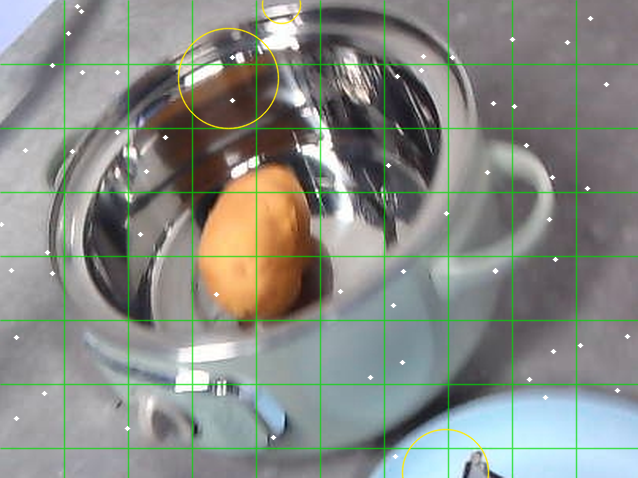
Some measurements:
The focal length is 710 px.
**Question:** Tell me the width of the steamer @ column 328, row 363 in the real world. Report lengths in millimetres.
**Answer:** 230 mm.

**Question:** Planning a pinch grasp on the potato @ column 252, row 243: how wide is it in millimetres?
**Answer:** 67 mm.

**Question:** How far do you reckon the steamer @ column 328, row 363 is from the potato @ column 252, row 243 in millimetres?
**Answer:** 96 mm.

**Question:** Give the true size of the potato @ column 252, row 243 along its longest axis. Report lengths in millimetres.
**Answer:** 94 mm.

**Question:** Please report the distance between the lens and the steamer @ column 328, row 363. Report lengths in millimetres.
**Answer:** 329 mm.

